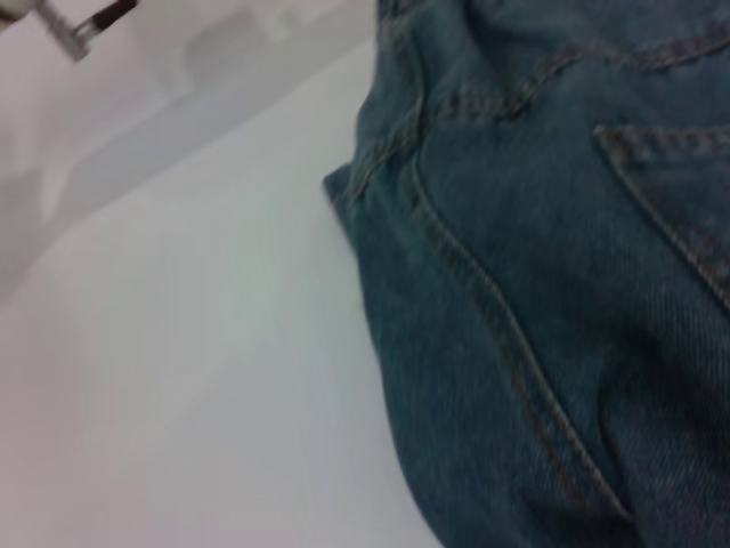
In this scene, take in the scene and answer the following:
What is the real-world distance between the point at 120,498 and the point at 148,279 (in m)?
0.108

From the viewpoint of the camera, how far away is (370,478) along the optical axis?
0.793 feet

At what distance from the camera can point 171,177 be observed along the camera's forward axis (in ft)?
1.246

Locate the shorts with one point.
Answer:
(548, 263)

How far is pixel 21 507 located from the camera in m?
0.294

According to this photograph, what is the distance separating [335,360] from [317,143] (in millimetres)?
126

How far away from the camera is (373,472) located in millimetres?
242

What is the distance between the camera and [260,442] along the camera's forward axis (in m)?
0.267

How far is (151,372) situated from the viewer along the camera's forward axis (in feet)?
1.012

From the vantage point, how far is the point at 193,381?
0.296 metres

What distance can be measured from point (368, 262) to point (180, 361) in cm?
9.6

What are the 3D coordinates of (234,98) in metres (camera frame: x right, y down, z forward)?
(-0.079, -0.101, 0.397)

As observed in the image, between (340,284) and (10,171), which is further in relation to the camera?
(10,171)

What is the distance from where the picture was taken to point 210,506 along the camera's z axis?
10.21 inches

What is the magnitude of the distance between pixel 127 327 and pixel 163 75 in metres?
0.186

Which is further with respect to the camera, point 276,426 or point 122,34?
point 122,34

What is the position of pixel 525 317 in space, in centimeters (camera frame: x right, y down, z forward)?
(5.3, 1.5, 23.9)

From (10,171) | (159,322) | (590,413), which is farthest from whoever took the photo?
(10,171)
